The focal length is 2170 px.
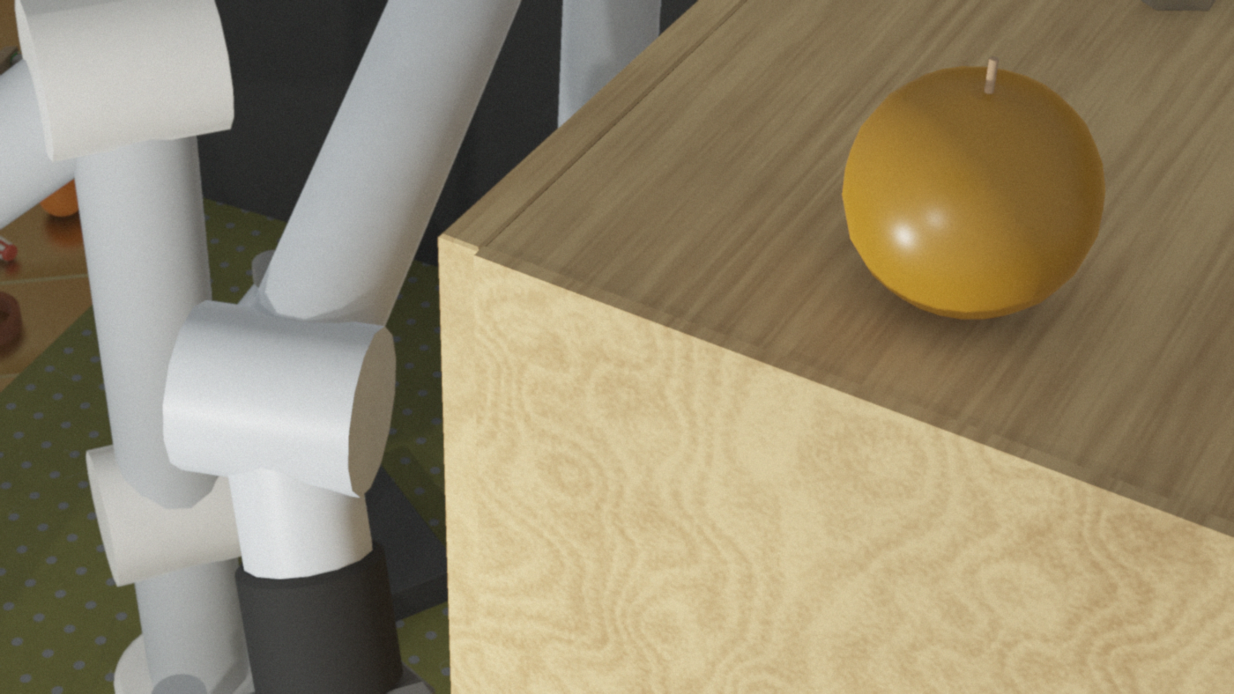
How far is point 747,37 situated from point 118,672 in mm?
771

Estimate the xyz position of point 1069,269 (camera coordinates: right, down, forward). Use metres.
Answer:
(0.122, -0.021, 0.585)

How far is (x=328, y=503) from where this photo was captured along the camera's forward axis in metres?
0.899

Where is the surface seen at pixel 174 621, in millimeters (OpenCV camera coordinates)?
(-259, 161, 1274)

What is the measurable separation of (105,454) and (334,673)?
37.2cm

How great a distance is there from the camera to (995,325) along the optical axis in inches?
23.93

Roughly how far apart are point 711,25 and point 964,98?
0.558ft

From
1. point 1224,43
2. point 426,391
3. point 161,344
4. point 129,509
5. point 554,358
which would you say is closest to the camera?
point 554,358

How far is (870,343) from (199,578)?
0.739 meters

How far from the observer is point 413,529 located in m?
1.455

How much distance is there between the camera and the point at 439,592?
56.38 inches

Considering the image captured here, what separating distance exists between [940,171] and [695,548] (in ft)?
0.476

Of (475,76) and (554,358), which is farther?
(475,76)

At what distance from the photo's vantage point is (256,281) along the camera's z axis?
1.468 metres

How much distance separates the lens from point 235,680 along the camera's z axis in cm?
132.6

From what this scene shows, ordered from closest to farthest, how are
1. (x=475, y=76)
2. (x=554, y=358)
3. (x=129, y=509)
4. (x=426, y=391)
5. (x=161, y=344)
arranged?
(x=554, y=358) → (x=475, y=76) → (x=161, y=344) → (x=129, y=509) → (x=426, y=391)

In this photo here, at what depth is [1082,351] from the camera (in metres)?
0.600

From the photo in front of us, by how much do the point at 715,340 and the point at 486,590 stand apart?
154mm

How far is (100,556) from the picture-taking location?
1.466 metres

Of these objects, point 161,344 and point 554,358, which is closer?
point 554,358

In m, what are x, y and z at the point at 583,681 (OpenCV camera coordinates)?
(-0.011, 0.109, 0.710)

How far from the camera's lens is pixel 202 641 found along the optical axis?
1287 mm

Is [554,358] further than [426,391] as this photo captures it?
No
